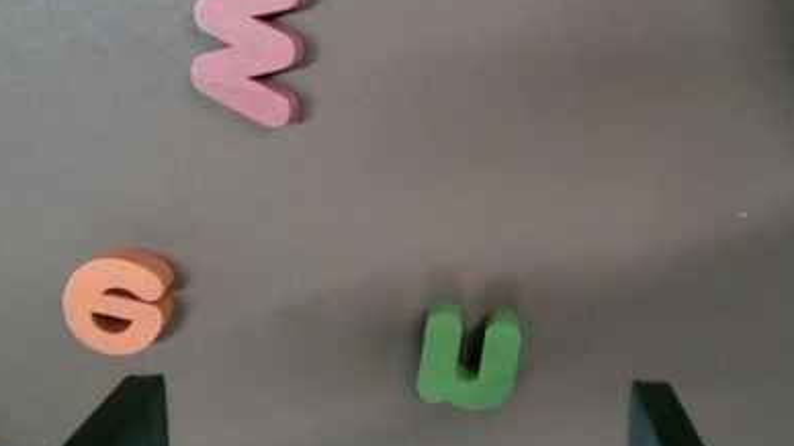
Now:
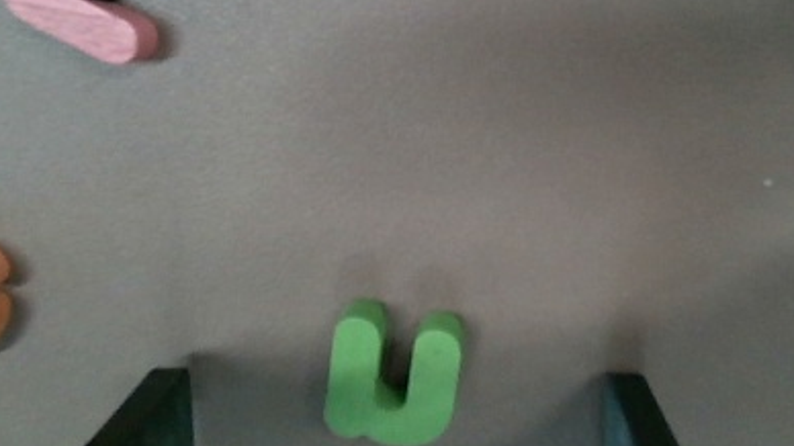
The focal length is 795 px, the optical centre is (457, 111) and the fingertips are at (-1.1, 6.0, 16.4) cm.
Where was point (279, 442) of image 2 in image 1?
[382, 403]
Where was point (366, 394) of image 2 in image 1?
[449, 369]
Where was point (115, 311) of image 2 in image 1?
[255, 309]
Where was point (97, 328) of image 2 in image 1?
[240, 321]
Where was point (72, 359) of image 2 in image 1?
[219, 345]
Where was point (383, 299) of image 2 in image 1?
[461, 298]
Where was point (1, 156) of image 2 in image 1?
[178, 193]
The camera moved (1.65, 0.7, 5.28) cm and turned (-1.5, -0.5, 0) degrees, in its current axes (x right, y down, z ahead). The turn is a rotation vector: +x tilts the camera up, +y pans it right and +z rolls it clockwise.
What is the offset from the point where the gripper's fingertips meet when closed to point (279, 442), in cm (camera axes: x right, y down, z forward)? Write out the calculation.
Match in image 1: (382, 403)
Lens distortion: small
Corrected for the turn = (382, 403) rotated by (1.5, 0.5, 0) degrees = (390, 379)
Disparity in x = 390 - 279 = 111 px
Pixels from centre = 390 - 457 = -67 px
Depth = (focal length * move right - pixels from centre * move ahead) / disparity = (795 * 1.65 - (-67) * 5.28) / 111 = (1311.75 - (-353.76)) / 111 = 1665.51 / 111 = 15.0 cm
Right of the camera = (x - centre x) * depth / focal length = (279 - 457) * 15.0 / 795 = -3.4 cm
Down from the camera = (y - centre y) * depth / focal length = (442 - 111) * 15.0 / 795 = 6.2 cm
From the fingertips = (right, down, depth) - fingertips = (-3.4, 6.2, 15.0) - (-1.1, 6.0, 16.4) = (-2.3, 0.2, -1.4) cm
Between the fingers? maybe
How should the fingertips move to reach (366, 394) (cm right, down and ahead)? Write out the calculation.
Match in image 1: (449, 369)
Lens distortion: small
Corrected for the turn = (449, 369) rotated by (1.5, 0.5, 0) degrees = (456, 346)
Disparity in x = 456 - 366 = 90 px
Pixels from centre = 456 - 457 = -1 px
Depth = (focal length * move right - pixels from centre * move ahead) / disparity = (795 * 1.65 - (-1) * 5.28) / 90 = (1311.75 - (-5.28)) / 90 = 1317.03 / 90 = 14.6 cm
Right of the camera = (x - centre x) * depth / focal length = (366 - 457) * 14.6 / 795 = -1.7 cm
Down from the camera = (y - centre y) * depth / focal length = (394 - 111) * 14.6 / 795 = 5.2 cm
From the fingertips = (right, down, depth) - fingertips = (-1.7, 5.2, 14.6) - (-1.1, 6.0, 16.4) = (-0.6, -0.8, -1.8) cm
Between the fingers? yes
